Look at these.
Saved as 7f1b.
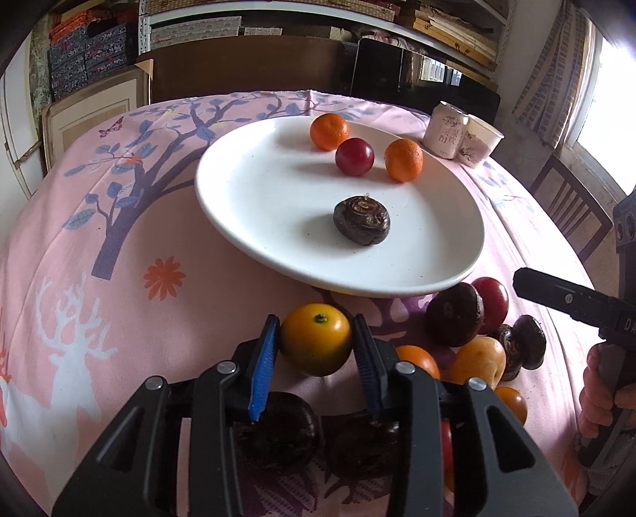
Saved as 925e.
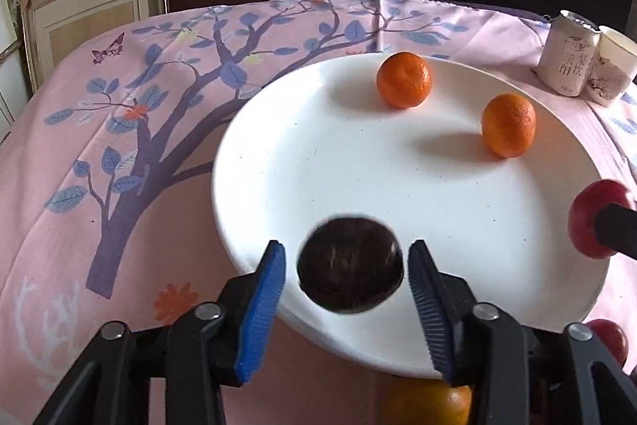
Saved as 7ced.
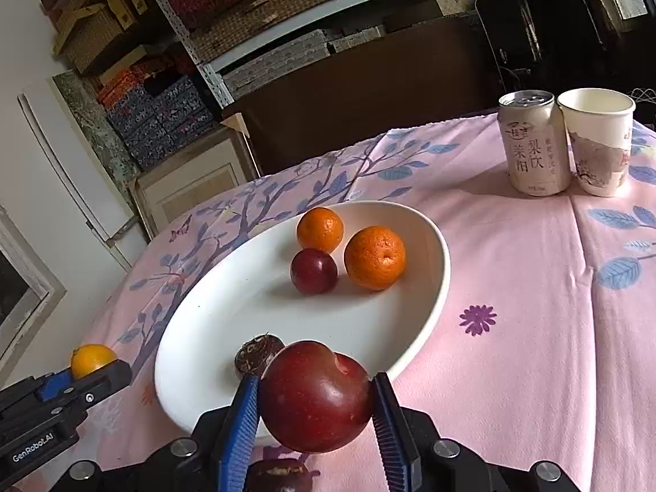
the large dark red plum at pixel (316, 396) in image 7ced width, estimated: 1.5 inches
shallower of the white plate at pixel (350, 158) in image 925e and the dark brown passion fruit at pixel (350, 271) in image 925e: the dark brown passion fruit
